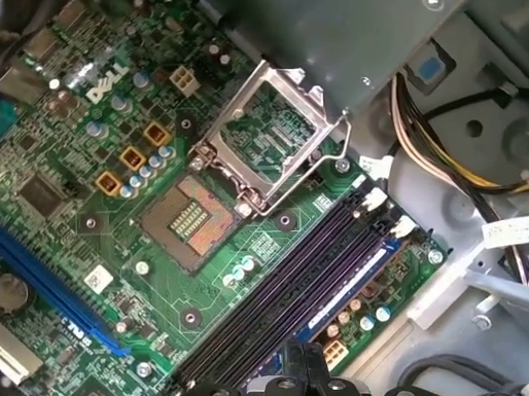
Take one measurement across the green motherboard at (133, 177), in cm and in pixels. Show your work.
Real size ≈ 19.9 cm
Endpoints: (1, 321), (246, 56)
Size in pixels = √((246 − 1)² + (321 − 56)²) = 361 px
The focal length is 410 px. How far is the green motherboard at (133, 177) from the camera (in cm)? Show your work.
Depth = focal length × real size / size in pixels = 410 × 19.9 / 361 = 22.6 cm
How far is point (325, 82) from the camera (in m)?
0.182
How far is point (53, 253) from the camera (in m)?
0.222
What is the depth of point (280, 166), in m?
0.221
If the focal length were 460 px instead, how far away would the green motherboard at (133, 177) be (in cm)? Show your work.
Depth = focal length × real size / size in pixels = 460 × 19.9 / 361 = 25.4 cm
